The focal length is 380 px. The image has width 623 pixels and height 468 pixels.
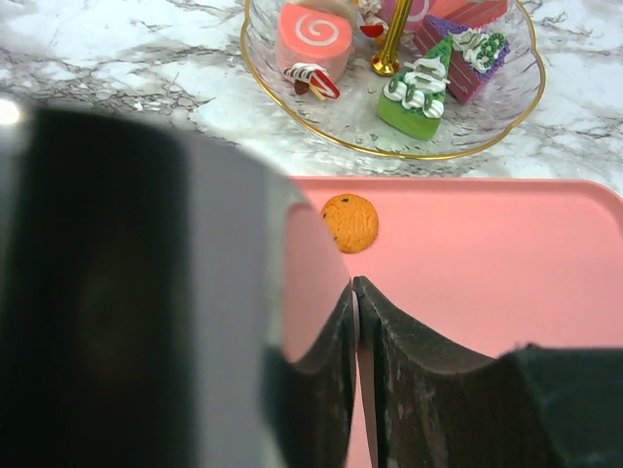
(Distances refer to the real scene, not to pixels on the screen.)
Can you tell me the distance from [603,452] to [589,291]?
28.9 cm

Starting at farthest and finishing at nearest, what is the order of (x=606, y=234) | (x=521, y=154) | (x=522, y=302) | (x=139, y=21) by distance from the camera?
(x=139, y=21) > (x=521, y=154) > (x=606, y=234) > (x=522, y=302)

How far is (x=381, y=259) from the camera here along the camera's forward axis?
0.259 metres

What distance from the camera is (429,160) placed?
0.297 metres

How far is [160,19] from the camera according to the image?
333mm

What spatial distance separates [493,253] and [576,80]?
20.7cm

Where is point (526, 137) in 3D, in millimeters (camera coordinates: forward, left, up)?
(314, -176, 82)

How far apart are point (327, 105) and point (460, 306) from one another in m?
0.183

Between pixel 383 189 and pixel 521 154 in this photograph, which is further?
pixel 521 154

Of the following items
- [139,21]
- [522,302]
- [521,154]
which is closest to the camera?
[522,302]

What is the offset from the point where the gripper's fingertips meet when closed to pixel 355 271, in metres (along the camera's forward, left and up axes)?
(0.105, -0.033, -0.004)

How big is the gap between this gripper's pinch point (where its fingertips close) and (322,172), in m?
0.153

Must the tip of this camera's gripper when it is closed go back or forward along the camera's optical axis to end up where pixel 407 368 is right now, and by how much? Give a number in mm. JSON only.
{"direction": "back", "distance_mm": 84}

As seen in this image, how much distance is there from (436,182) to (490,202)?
4.4 centimetres

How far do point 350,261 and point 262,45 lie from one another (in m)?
0.199

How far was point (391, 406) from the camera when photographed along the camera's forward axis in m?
0.074

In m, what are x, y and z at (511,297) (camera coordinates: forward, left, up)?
(0.256, -0.133, -0.041)

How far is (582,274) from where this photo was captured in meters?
0.266

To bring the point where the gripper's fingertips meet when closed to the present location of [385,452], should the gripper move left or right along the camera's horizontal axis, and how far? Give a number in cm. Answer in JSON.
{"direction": "right", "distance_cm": 2.1}

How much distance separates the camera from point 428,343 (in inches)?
3.19

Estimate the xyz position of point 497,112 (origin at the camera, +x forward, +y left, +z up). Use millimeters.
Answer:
(310, -150, 102)

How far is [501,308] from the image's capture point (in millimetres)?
252

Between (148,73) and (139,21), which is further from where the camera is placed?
(139,21)

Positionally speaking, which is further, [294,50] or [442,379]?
[294,50]

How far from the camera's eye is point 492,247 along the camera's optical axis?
26.9 cm

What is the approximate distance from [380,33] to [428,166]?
0.119 metres

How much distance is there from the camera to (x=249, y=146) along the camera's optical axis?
28.9 centimetres
